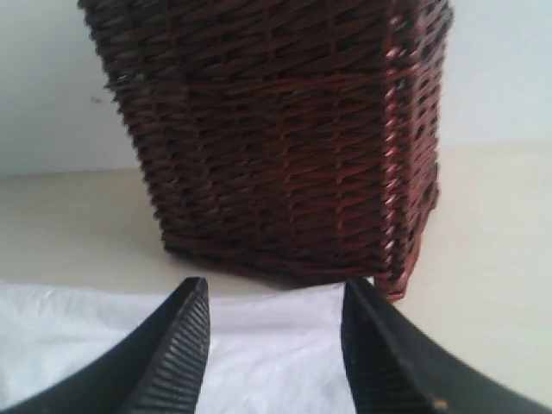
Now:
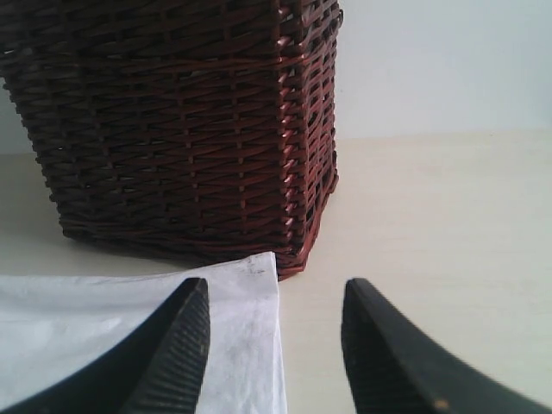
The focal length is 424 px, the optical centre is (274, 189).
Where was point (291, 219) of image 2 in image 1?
[391, 242]
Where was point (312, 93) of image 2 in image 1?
[420, 105]
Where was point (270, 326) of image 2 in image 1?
hidden
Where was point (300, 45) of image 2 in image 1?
[413, 54]
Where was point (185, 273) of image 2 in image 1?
[278, 297]
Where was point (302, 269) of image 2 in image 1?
[402, 296]
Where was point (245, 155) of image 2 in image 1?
[344, 175]
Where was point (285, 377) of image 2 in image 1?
out of view
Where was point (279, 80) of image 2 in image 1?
[387, 94]
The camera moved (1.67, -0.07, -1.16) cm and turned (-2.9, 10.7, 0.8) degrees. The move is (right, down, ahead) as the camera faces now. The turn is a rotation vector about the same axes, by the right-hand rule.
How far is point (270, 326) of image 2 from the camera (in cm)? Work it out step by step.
Same point in image 1: hidden, so can't triangulate
Estimated depth ≈ 35.3 cm
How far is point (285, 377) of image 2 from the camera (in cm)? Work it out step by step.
Same point in image 1: out of view, so can't triangulate
Estimated depth ≈ 31.4 cm
